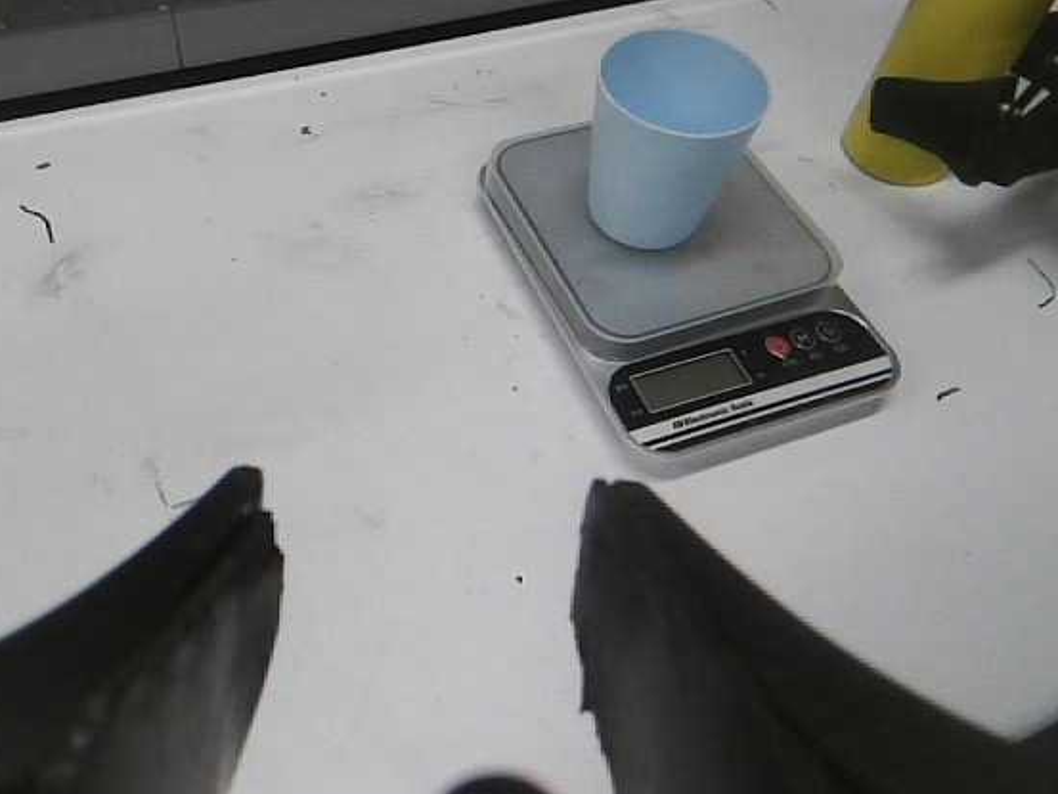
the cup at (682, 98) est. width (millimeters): 68
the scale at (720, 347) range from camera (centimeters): 44.5
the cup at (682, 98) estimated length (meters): 0.100
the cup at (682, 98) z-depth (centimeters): 44.5
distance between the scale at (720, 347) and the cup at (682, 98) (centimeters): 11.9
